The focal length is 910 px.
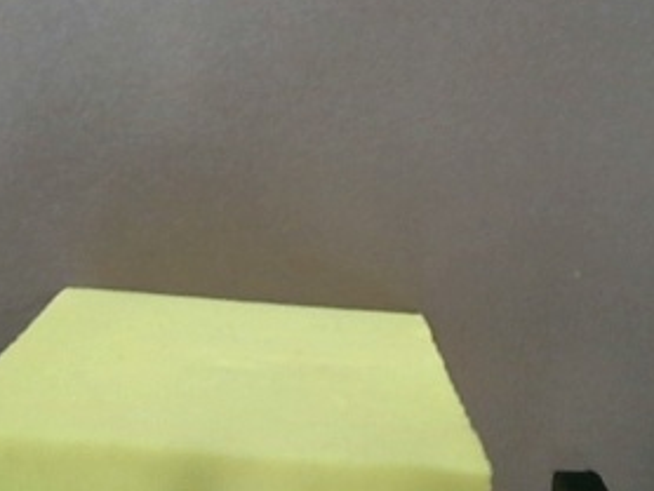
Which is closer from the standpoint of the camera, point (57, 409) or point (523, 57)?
point (57, 409)

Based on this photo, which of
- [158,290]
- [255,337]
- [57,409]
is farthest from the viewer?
[158,290]

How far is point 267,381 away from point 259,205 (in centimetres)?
4.4

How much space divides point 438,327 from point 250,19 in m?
0.064

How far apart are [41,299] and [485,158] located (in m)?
0.082

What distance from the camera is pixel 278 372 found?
127mm

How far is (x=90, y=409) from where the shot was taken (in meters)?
0.109

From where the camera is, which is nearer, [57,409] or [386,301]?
[57,409]

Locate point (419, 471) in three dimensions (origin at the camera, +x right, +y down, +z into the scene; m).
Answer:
(0.010, 0.024, 0.101)

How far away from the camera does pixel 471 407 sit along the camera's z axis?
0.168 meters

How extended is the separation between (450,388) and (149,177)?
6.5 cm

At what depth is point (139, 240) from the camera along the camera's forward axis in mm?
161

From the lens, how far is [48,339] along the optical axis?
0.133 metres

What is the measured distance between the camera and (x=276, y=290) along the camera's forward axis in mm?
163

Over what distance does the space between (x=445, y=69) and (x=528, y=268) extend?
39 mm

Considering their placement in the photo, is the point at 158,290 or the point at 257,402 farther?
the point at 158,290

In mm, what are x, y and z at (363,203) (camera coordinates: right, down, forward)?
(6, -8, 160)

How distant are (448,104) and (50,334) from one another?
75 mm

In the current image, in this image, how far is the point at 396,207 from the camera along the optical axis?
160 millimetres

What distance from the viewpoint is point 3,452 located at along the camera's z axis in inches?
3.96

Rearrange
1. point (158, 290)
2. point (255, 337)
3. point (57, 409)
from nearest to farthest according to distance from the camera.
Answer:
point (57, 409) < point (255, 337) < point (158, 290)

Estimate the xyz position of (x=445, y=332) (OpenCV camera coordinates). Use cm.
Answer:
(2.1, 1.5, 16.5)

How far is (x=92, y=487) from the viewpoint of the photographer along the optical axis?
0.332 ft
